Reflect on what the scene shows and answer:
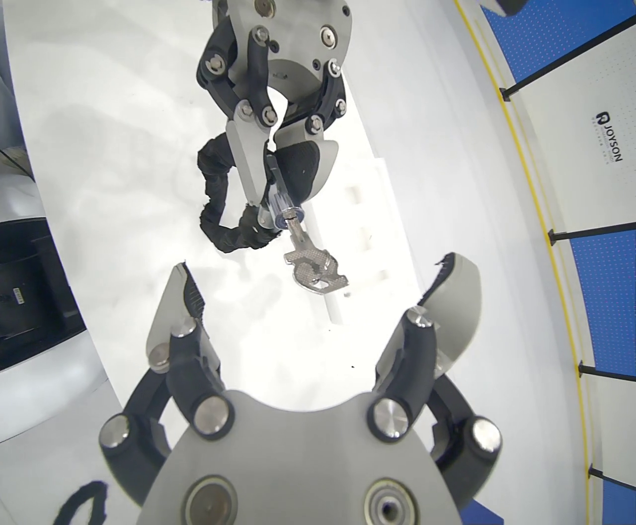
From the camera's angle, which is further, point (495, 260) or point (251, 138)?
point (495, 260)

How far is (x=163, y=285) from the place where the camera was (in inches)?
14.11

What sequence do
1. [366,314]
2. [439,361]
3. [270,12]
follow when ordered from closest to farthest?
[439,361], [270,12], [366,314]

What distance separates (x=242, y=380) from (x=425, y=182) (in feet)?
4.938

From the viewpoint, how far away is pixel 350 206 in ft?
1.548

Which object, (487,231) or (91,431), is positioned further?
(487,231)

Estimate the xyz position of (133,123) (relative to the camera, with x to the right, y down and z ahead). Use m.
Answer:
(-0.272, -0.204, 0.361)

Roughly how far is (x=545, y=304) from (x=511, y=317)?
0.643 metres

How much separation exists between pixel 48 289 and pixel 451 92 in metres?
2.430

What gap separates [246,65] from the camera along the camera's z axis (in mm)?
115

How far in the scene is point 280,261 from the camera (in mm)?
436

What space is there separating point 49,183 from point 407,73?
1.911 meters

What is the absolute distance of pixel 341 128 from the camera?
517 mm

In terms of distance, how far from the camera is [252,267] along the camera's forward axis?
415 millimetres

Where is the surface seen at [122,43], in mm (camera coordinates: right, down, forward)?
(-304, -348, 362)

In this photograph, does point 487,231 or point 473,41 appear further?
point 473,41

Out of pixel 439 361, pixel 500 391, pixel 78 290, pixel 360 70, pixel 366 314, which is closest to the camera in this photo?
pixel 439 361

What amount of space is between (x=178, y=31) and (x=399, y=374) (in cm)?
60.3

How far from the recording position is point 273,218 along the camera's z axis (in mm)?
141

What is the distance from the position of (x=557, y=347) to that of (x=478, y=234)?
5.150 feet

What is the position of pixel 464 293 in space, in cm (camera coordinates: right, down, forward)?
(5.3, 1.4, 7.8)

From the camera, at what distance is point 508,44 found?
188.2 centimetres

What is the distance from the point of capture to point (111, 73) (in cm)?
35.3
